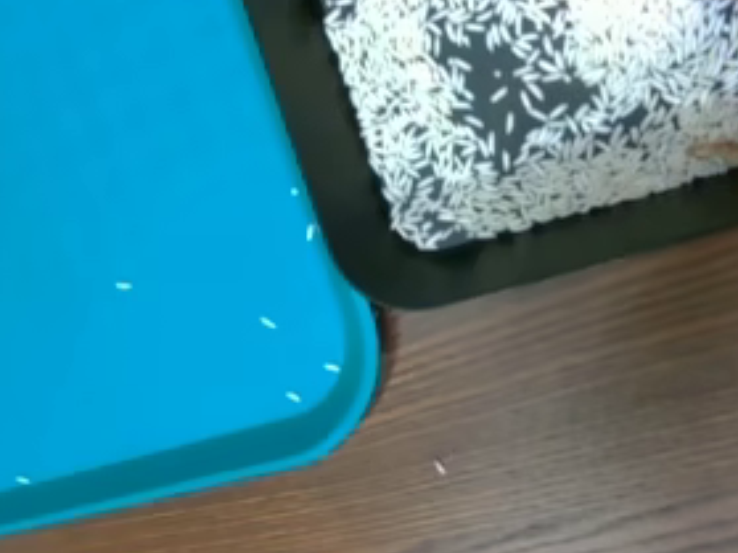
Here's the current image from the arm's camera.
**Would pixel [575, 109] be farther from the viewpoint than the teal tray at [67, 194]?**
no

